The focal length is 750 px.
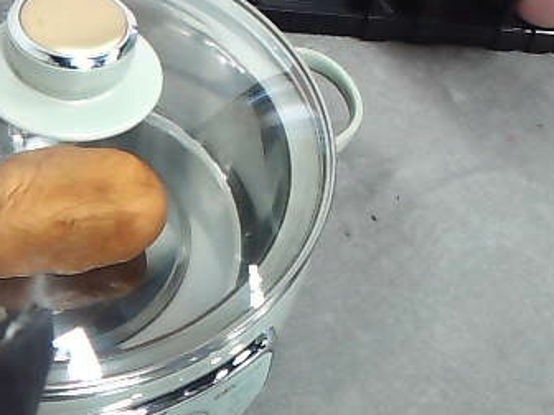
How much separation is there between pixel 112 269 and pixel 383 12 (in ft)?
1.101

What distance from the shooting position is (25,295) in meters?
0.396

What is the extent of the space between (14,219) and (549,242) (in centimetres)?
37.2

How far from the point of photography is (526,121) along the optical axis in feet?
2.017

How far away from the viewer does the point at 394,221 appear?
20.47 inches

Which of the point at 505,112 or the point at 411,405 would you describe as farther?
the point at 505,112

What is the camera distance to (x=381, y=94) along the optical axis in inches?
23.32

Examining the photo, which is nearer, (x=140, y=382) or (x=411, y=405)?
(x=140, y=382)

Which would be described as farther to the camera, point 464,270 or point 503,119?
point 503,119

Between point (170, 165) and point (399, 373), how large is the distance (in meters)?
0.185

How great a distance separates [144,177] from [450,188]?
26.0 centimetres

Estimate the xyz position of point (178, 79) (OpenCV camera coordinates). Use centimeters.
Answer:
(-5.6, -7.3, 42.7)

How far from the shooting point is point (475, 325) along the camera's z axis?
1.595 feet

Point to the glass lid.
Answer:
(55, 134)

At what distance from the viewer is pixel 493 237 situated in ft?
1.743

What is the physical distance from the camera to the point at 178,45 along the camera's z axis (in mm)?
411

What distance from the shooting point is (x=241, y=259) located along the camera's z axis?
0.389 metres

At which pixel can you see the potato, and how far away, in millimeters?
(58, 211), 354 millimeters

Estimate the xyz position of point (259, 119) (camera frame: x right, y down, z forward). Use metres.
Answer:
(-0.009, -0.047, 0.394)
